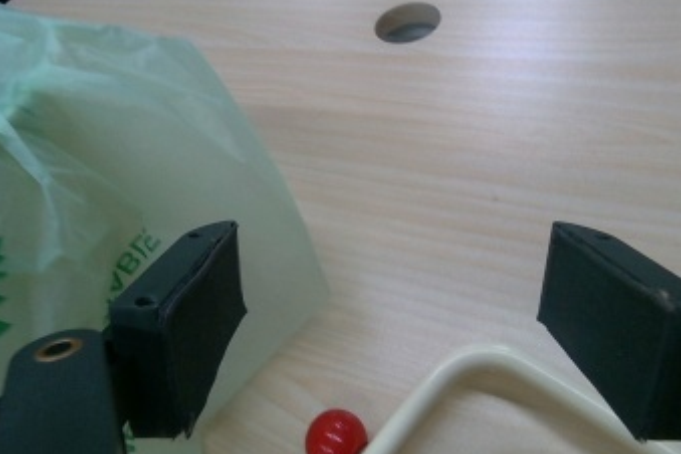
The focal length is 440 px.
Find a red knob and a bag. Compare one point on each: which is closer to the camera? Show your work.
Red knob: pixel (344, 428), depth ≈ 17.0 cm
Bag: pixel (95, 151), depth ≈ 13.0 cm
Depths: 13.0 < 17.0
Answer: bag
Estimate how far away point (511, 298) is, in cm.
20.0
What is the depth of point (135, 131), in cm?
13.6
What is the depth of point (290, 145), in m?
0.288
